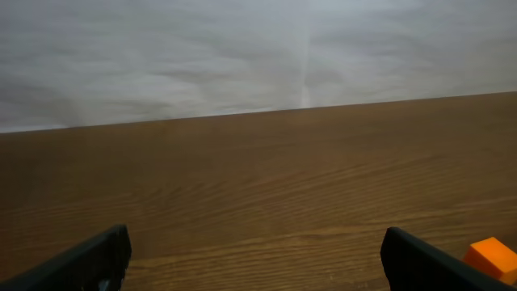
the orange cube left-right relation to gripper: right
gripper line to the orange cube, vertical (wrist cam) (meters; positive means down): 0.103
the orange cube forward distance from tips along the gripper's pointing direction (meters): 0.086
